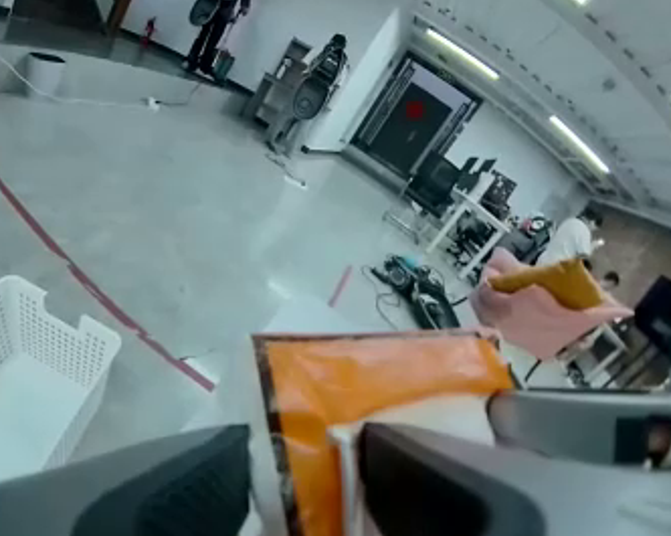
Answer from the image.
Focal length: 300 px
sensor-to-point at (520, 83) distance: 3.76 m
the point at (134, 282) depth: 0.77 m
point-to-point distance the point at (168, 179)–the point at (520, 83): 4.84 m
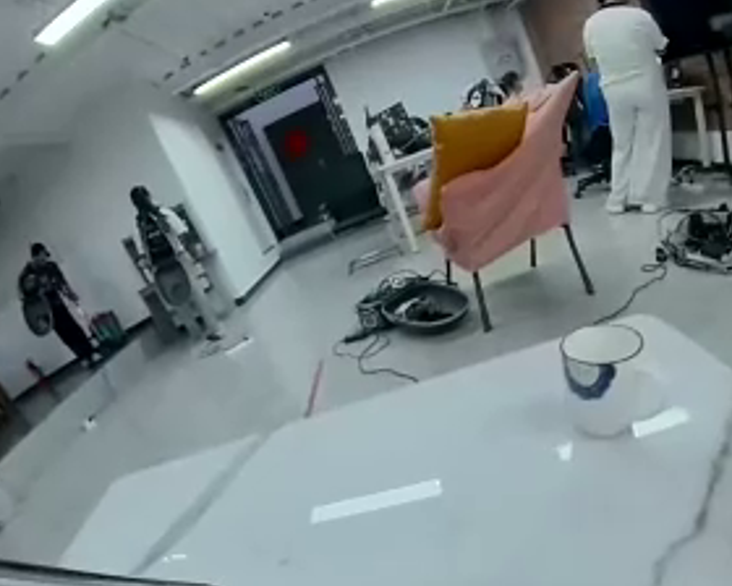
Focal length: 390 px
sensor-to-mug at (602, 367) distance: 0.32 m
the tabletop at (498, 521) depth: 0.30 m
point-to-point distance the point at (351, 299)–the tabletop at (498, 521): 2.47 m
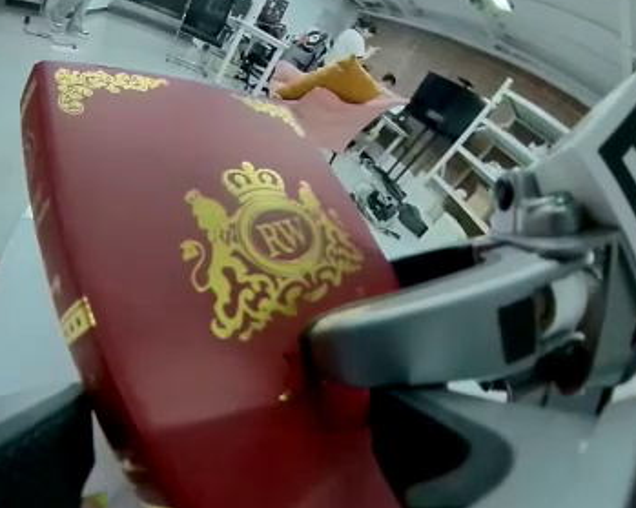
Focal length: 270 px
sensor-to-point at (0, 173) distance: 0.44 m
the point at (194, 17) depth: 2.15 m
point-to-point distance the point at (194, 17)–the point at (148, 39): 1.09 m
